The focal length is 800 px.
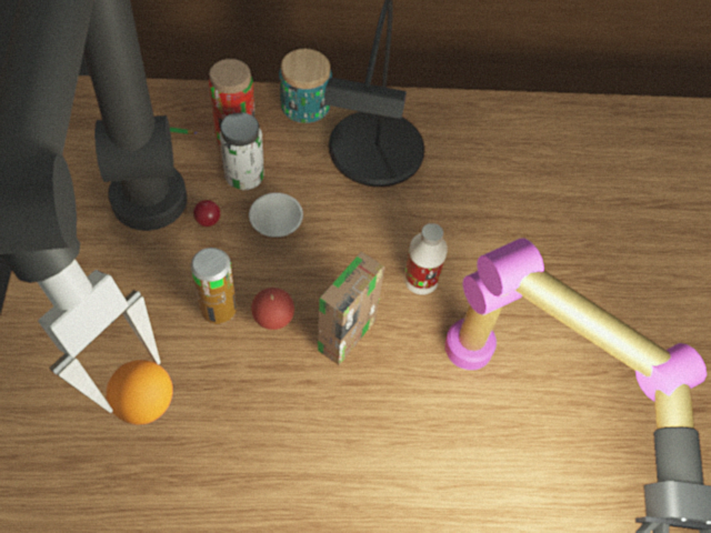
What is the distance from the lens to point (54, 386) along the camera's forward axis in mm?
1116

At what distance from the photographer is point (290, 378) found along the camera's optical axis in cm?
114.3

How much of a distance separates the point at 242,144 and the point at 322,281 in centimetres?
24.1

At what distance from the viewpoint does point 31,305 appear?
1180 mm

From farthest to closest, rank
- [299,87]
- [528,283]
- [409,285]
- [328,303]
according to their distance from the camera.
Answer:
[299,87] > [409,285] > [328,303] > [528,283]

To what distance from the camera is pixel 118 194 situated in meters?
1.251

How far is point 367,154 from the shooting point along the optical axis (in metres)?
1.344

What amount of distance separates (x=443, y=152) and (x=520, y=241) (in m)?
0.452

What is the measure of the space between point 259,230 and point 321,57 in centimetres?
32.5

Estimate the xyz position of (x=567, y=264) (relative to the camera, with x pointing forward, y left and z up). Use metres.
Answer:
(1.273, -0.337, 0.003)

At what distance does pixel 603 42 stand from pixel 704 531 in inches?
42.81

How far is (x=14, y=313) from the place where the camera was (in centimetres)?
117.1

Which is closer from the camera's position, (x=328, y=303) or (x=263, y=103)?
(x=328, y=303)

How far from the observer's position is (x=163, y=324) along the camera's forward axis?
1176 millimetres

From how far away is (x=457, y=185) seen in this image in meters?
1.344

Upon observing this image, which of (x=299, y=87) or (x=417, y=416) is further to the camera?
(x=299, y=87)

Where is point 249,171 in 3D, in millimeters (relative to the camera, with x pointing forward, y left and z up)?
(1270, 169, 151)
